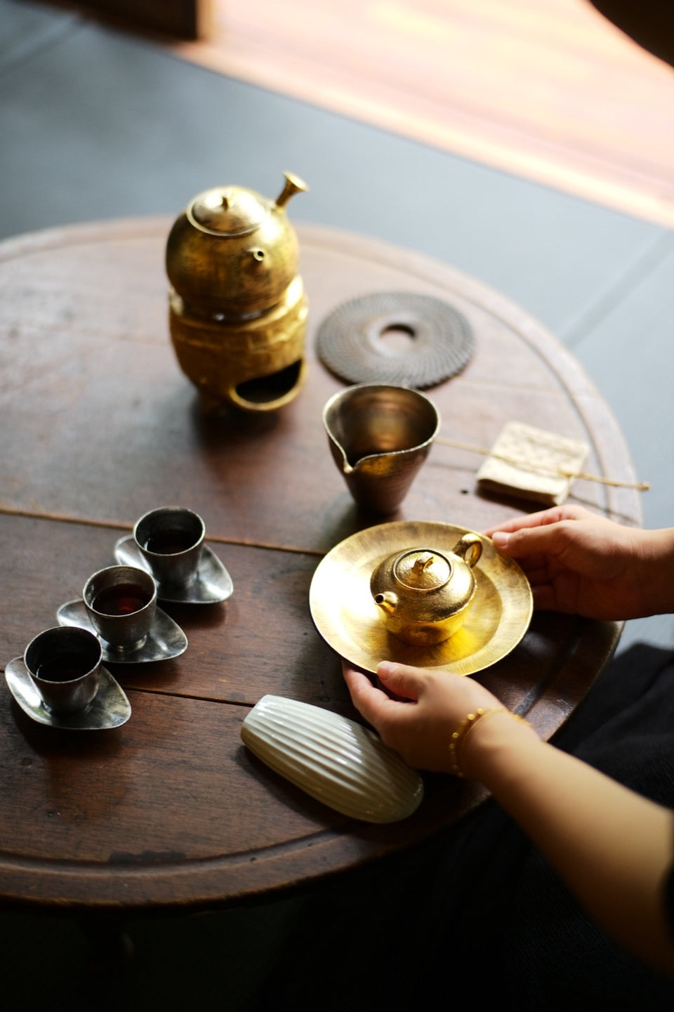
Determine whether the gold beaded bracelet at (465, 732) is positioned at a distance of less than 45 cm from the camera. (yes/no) No
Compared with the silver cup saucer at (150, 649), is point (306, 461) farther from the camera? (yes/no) Yes
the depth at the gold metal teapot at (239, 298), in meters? Approximately 1.252 m
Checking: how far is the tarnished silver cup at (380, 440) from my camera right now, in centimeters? Approximately 127.0 cm
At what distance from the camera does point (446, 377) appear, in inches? Approximately 54.8 in
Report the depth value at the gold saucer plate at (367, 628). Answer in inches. Approximately 44.8 in
